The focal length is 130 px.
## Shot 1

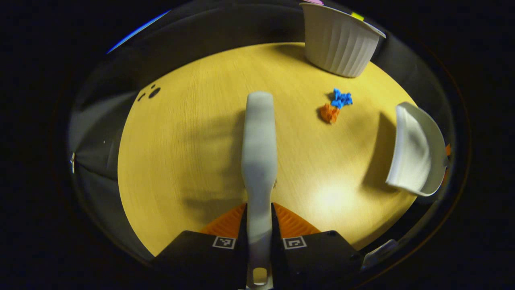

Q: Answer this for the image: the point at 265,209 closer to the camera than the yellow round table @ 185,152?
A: Yes.
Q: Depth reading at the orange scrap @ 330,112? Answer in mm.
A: Approximately 175 millimeters.
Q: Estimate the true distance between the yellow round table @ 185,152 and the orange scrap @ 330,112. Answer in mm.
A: Approximately 245 millimeters.
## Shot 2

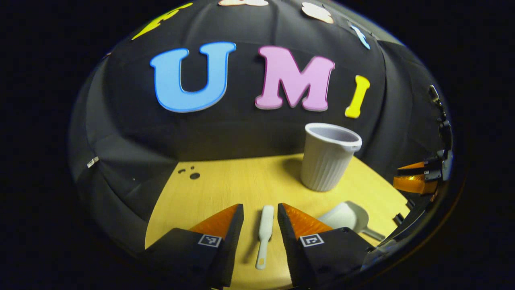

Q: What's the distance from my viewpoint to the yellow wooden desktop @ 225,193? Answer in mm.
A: Approximately 434 millimeters.
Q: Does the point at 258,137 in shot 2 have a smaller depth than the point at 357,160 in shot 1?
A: No.
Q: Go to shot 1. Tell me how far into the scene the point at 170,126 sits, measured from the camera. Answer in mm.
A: Approximately 212 millimeters.
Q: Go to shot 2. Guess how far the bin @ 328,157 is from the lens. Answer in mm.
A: Approximately 350 millimeters.
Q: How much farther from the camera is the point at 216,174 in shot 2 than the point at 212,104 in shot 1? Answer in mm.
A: 319 millimeters.
